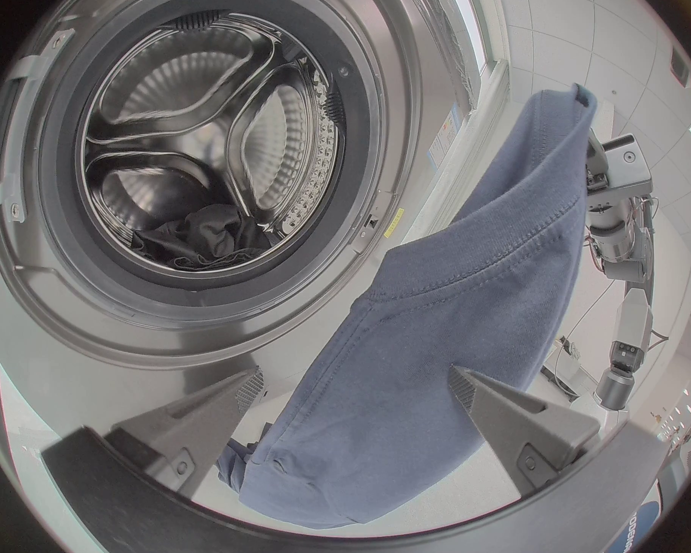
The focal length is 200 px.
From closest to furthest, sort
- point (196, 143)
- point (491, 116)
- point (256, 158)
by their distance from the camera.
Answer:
point (196, 143) < point (256, 158) < point (491, 116)

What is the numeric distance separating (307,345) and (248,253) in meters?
0.200

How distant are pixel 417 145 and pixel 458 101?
0.437 feet

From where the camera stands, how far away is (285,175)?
1.442 ft

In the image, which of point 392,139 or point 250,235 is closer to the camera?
point 392,139

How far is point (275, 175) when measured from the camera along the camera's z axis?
1.386 ft

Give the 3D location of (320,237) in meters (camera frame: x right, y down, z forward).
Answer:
(-0.035, -0.054, 0.265)

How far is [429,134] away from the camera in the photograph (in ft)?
0.773

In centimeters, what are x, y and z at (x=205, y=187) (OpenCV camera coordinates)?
(-28.4, -17.8, 32.6)

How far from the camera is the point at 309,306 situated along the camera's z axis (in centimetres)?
29.8

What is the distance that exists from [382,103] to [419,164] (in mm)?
121

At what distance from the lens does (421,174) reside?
0.284 metres

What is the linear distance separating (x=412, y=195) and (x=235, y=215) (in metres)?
0.286

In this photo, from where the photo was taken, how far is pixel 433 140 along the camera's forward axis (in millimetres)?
249

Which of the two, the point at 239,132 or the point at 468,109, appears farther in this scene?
the point at 239,132

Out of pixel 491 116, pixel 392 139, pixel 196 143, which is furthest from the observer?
pixel 491 116

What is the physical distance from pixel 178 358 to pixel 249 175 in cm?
37.4

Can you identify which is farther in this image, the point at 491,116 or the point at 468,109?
the point at 491,116

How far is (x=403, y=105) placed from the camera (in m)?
0.184

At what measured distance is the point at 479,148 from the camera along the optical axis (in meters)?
1.562

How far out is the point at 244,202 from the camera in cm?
40.8

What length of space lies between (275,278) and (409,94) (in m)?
0.291

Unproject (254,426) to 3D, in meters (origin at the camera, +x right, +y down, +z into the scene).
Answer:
(-0.199, 0.329, 0.344)
